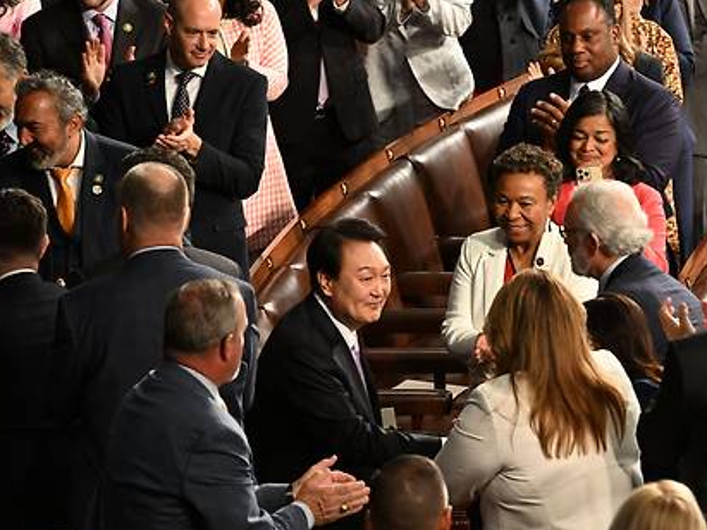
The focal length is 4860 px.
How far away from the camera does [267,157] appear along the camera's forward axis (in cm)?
1817

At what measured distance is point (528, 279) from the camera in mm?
11380

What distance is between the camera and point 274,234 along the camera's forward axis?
730 inches

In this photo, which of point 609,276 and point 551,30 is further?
point 551,30

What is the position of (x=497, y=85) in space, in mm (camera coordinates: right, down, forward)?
(654, -814, 21996)

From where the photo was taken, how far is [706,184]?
20787 millimetres

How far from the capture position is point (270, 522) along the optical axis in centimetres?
1074

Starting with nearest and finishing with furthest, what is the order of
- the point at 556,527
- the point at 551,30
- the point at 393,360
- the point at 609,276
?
the point at 556,527 < the point at 609,276 < the point at 393,360 < the point at 551,30

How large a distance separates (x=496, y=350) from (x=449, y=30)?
9094 millimetres

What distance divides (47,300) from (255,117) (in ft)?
11.7

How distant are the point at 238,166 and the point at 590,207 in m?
2.57

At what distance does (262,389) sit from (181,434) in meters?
2.40

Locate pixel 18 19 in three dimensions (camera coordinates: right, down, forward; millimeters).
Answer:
(-1344, -982, 19478)

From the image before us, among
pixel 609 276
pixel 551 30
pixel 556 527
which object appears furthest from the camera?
pixel 551 30

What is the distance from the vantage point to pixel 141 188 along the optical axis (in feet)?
40.3

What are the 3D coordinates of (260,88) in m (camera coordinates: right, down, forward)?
(-0.31, -0.60, 16.47)

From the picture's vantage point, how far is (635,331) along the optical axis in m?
12.5

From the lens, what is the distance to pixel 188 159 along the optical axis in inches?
630

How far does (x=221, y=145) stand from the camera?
54.1ft

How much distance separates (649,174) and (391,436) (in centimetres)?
422

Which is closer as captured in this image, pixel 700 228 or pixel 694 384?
pixel 694 384

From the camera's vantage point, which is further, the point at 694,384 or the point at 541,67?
the point at 541,67

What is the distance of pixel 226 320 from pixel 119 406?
0.96 m
